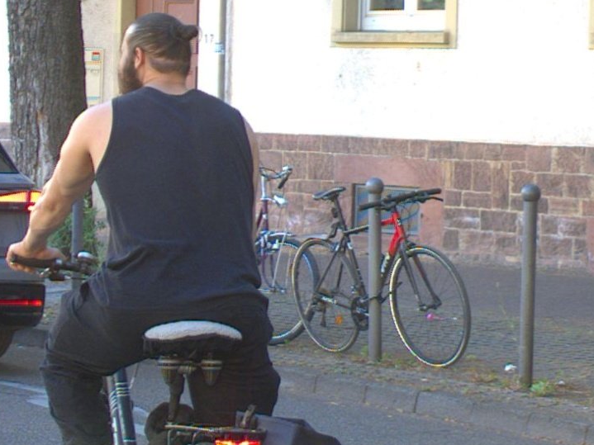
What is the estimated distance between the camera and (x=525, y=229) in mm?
22506

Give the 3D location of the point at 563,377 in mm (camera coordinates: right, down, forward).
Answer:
(1426, 824, 15124)

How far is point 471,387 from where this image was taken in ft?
48.3

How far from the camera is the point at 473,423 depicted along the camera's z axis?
14.1m

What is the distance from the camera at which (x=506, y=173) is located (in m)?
22.7

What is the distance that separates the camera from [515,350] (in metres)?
16.5

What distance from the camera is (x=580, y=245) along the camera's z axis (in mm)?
22026

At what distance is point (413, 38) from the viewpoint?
76.6 ft

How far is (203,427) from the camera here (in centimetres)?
684

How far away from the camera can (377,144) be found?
23.8 meters

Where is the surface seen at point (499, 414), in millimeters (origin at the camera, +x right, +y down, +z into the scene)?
(995, 936, 13922)
